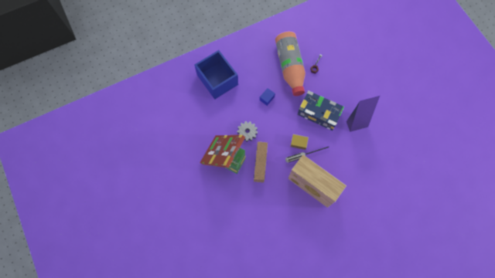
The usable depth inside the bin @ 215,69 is 2.0 in.
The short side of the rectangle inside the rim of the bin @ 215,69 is 2.5 in.
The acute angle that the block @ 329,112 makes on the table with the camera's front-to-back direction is 63 degrees.
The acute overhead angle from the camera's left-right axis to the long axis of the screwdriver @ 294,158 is 18 degrees.
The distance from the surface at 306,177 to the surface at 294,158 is 3.9 in.
